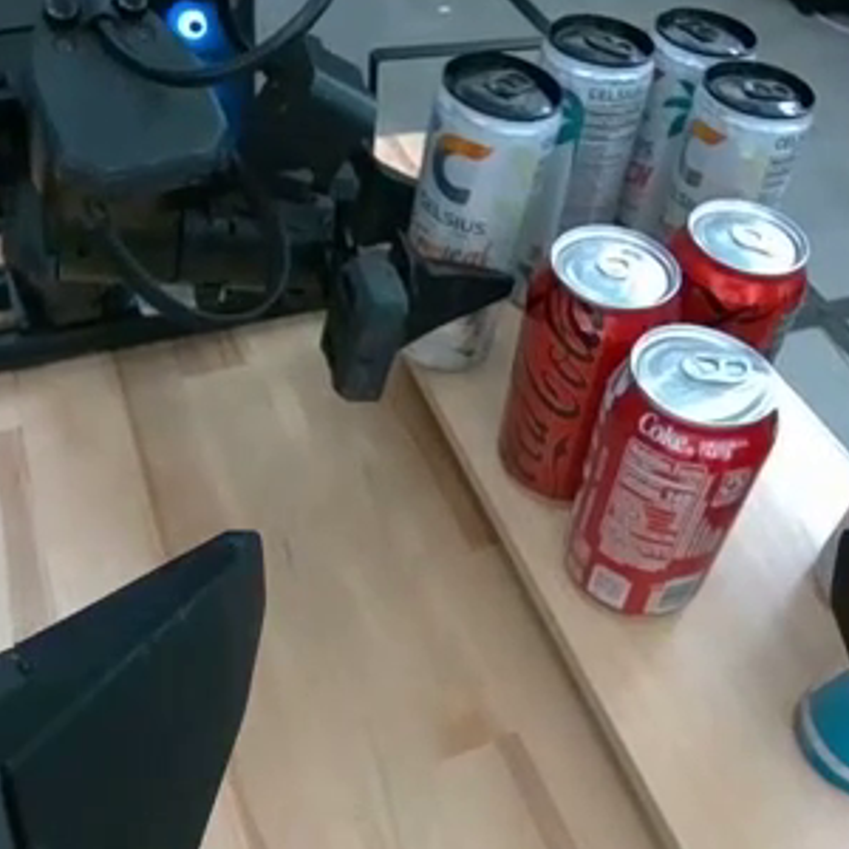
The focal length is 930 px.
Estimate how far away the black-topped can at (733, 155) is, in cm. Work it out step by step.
Real size ~ 5.0 cm
Opposite edges: (685, 141), (788, 172)
Size in pixels = sqrt((788 - 685)**2 + (172 - 141)**2) = 108 px
Depth = focal length * real size / size in pixels = 930 * 5.0 / 108 = 43.1 cm
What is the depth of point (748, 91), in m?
0.436
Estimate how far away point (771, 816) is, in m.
0.355
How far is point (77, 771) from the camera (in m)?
0.066
